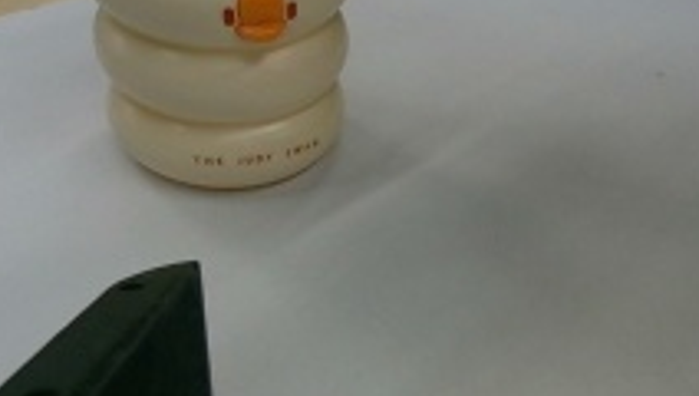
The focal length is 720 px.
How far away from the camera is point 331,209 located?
0.312 meters

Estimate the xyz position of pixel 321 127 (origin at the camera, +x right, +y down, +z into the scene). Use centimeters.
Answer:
(-1.1, -3.0, 31.5)

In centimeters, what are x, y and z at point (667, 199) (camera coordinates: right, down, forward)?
(15.3, 0.1, 33.1)

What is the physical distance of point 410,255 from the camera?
0.291 meters

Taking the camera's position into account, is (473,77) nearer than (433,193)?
No

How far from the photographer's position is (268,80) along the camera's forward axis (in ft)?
0.920

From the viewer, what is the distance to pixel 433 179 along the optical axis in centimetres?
33.3

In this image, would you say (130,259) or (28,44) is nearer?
(130,259)

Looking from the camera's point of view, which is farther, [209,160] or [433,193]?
[433,193]

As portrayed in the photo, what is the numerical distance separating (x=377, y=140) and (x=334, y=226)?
69 millimetres

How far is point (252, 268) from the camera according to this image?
0.923 feet

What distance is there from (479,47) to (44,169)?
25.5 centimetres

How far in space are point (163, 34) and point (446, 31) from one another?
230 millimetres

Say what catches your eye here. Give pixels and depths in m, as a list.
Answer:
- cream pot (215, 28): 0.262 m

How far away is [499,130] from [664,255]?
10.9 cm

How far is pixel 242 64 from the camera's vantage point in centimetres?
27.6

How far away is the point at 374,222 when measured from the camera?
306 millimetres

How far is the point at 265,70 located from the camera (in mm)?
278
